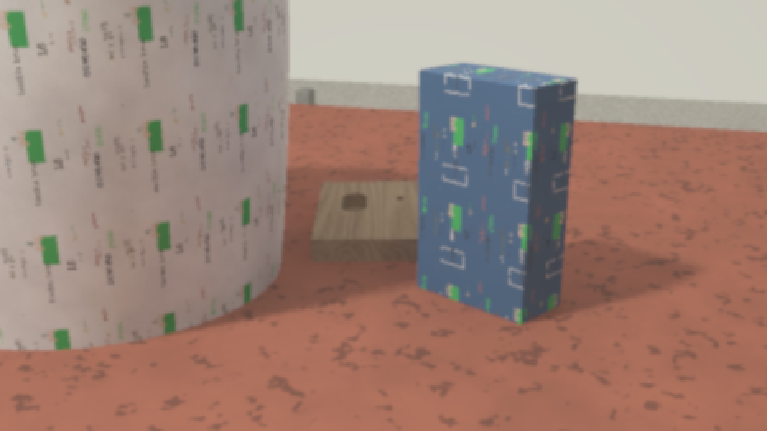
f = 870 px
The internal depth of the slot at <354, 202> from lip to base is 0.4 inches.
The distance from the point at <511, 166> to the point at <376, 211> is 7.2 inches.
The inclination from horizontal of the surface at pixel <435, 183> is 90°.
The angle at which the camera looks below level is 18°.
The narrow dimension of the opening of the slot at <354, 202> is 0.7 inches.
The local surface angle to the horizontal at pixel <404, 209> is 1°.
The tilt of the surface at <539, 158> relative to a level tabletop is 90°.
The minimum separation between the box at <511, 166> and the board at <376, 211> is 0.9 inches.
